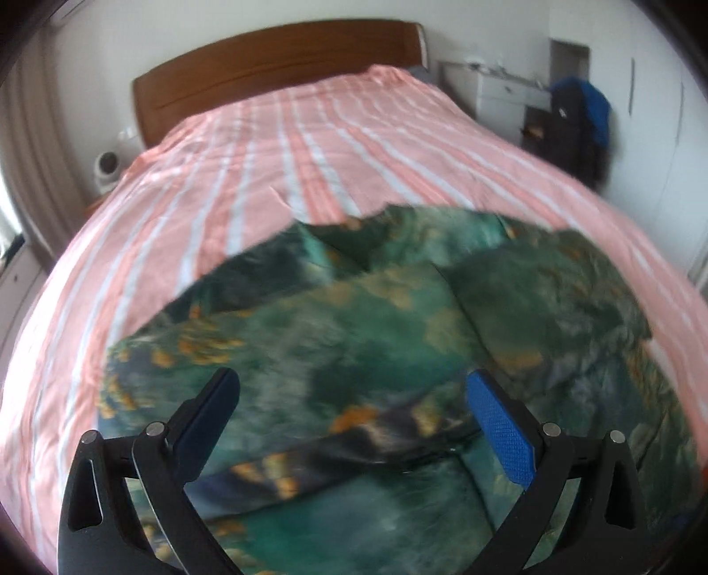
- If you measured from the camera, would the surface at column 260, row 218 or the surface at column 425, row 236 be closer?
- the surface at column 425, row 236
- quick check: the surface at column 325, row 457 or the surface at column 310, row 244 closer to cam?
- the surface at column 325, row 457
- From where this photo was taken, how far away is the surface at column 403, row 93? Use cm.
- approx. 112.9 centimeters
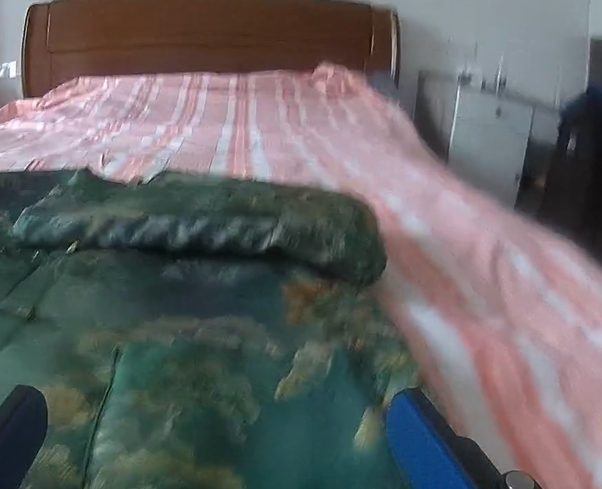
- If you measured from the camera, would the surface at column 91, row 258 or the surface at column 543, row 132 be closer?
- the surface at column 91, row 258
- quick check: the surface at column 455, row 133 or the surface at column 159, row 281 closer to cam?
- the surface at column 159, row 281
- From where this photo was taken, how far away is the surface at column 305, row 471? Use cm.
- approx. 17.3 centimeters
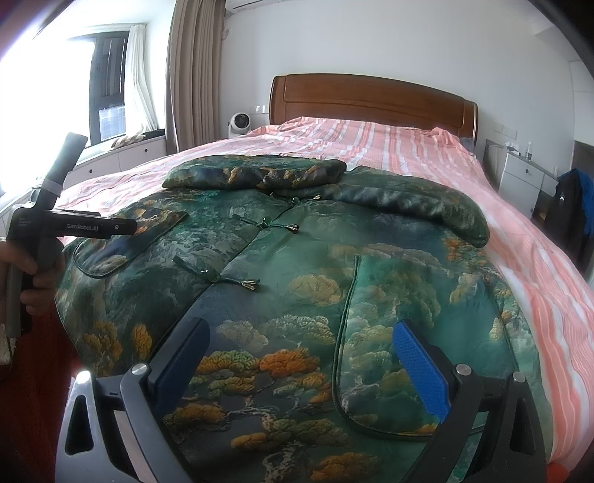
- If you measured from the camera, would the surface at column 236, row 344 or the surface at column 271, row 90 be closer?
- the surface at column 236, row 344
- quick check: the surface at column 389, row 217 or the surface at column 195, row 84 closer to cam?
- the surface at column 389, row 217
- From where this photo was taken, how far away is the surface at column 265, row 72? Use cm.
- approx. 166.5 centimeters
